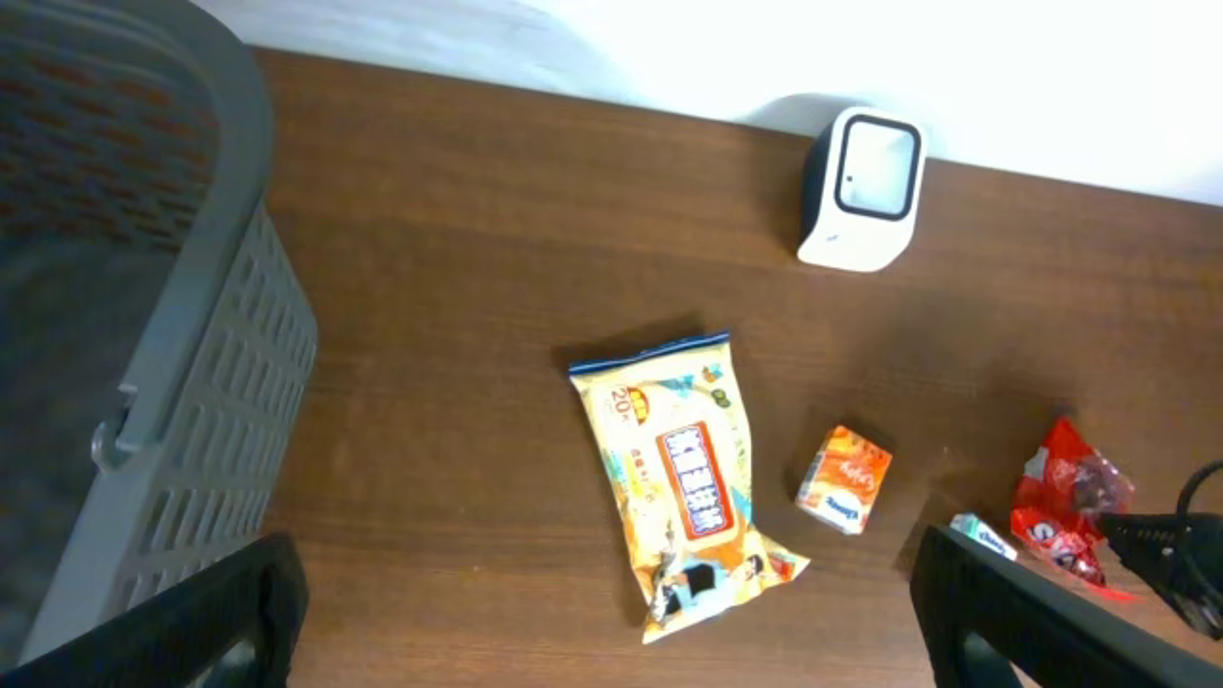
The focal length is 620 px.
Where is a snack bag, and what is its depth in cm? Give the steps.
Position in the image: (660, 394)
Edges: (655, 350), (728, 607)
Apparent size = √((728 - 655)² + (607 - 350)²) = 267 px
Actual size ≈ 20.5 cm
Distance = focal length × actual size / apparent size = 620 × 20.5 / 267 = 47.6 cm
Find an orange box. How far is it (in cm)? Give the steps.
Position in the image: (843, 484)
Edges: (825, 520), (866, 440)
Apparent size = √((866 - 825)² + (520 - 440)²) = 90 px
Actual size ≈ 7.8 cm
Distance = focal length × actual size / apparent size = 620 × 7.8 / 90 = 53.7 cm
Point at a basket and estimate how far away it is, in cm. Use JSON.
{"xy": [134, 96], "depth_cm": 29.5}
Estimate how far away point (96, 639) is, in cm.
6.3
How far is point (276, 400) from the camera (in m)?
0.40
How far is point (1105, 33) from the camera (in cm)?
49.2
